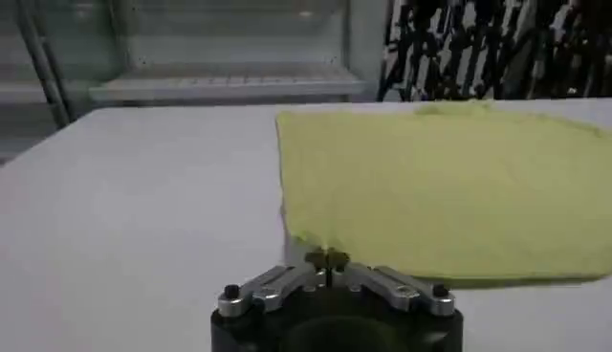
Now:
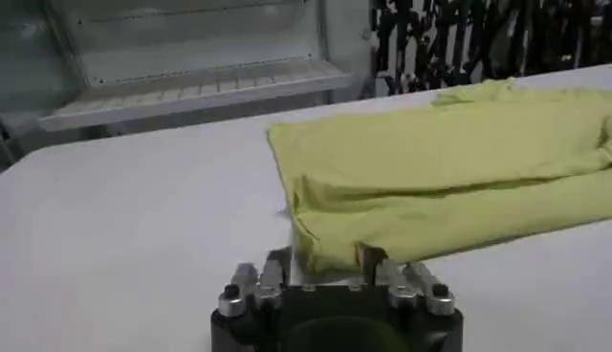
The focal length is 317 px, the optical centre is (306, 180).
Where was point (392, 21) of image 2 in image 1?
[411, 39]
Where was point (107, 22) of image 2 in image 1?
[156, 11]
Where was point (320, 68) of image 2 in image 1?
[339, 73]
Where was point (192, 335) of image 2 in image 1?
[204, 225]
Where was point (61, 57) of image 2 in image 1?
[113, 38]
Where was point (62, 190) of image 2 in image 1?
[118, 139]
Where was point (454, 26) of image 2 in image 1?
[468, 49]
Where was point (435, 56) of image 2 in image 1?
[448, 76]
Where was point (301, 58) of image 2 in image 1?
[324, 63]
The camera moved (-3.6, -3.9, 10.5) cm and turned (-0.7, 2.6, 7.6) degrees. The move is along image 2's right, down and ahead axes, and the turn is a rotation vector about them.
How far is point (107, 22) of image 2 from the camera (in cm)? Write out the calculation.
Same point in image 1: (156, 11)
Lens distortion: small
Corrected for the turn = (156, 11) rotated by (0.7, -2.6, -7.6) degrees = (115, 25)
Shift in x = 115 - 107 = 8 px, too small to triangulate
Estimated depth ≈ 107.9 cm
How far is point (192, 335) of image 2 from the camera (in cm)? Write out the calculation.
Same point in image 1: (204, 225)
Lens distortion: small
Corrected for the turn = (204, 225) rotated by (0.7, -2.6, -7.6) degrees = (195, 236)
Shift in y = 236 - 335 = -99 px
Pixels from centre = 236 - 180 = 56 px
Depth = (focal length * move down - pixels from centre * move ahead) / shift = (317 * (-3.9) - 56 * 10.5) / (-99) = (-1236.3 - 588) / (-99) = -1824.3 / (-99) = 18.4 cm
